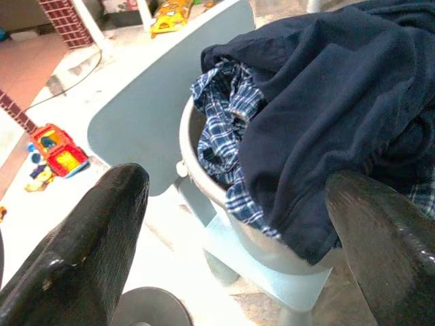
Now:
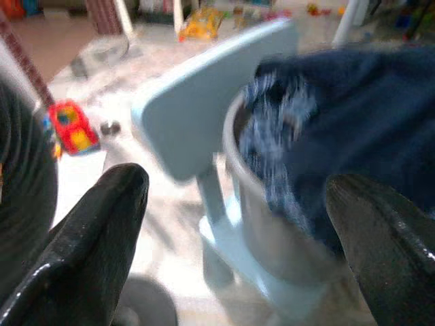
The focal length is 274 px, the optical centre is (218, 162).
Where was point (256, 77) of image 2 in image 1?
[202, 69]
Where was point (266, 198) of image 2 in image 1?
[229, 205]
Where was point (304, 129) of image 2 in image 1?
[252, 123]
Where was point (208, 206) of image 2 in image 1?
[194, 211]
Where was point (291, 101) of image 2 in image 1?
[238, 91]
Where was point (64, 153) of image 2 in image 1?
[54, 177]
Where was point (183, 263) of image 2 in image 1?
[189, 266]
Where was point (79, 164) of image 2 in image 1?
[71, 185]
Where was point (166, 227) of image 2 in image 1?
[167, 233]
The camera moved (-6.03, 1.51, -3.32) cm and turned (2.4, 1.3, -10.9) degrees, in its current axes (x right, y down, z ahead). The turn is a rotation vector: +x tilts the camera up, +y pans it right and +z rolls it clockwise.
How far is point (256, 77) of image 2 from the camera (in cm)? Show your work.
Same point in image 1: (202, 69)
Lens distortion: small
Without the rotation = (202, 69) rotated by (-2.4, -1.3, 10.9) degrees = (213, 80)
Shift in x = 213 - 256 = -43 px
Pixels from centre = 213 - 218 = -5 px
Depth = (focal length * move right - pixels from centre * move ahead) / shift = (274 * (-6.03) - (-5) * (-3.32)) / (-43) = (-1652.22 - 16.6) / (-43) = -1668.82 / (-43) = 38.8 cm
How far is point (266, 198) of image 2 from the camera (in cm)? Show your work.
Same point in image 1: (229, 205)
Lens distortion: small
Without the rotation = (229, 205) rotated by (-2.4, -1.3, 10.9) degrees = (213, 217)
Shift in x = 213 - 266 = -53 px
Pixels from centre = 213 - 218 = -5 px
Depth = (focal length * move right - pixels from centre * move ahead) / shift = (274 * (-6.03) - (-5) * (-3.32)) / (-53) = (-1652.22 - 16.6) / (-53) = -1668.82 / (-53) = 31.5 cm
